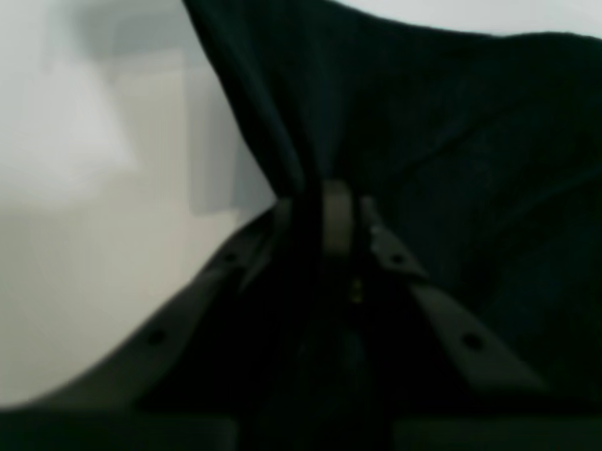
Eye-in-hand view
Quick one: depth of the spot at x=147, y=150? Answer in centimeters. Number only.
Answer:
12.4
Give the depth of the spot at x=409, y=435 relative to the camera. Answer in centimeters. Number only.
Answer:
3.9
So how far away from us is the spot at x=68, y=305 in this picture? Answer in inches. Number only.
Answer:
4.5
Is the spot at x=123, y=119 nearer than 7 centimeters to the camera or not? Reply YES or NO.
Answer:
NO
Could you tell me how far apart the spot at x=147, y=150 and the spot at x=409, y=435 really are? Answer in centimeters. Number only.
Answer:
11.9
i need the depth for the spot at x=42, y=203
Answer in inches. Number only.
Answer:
4.6
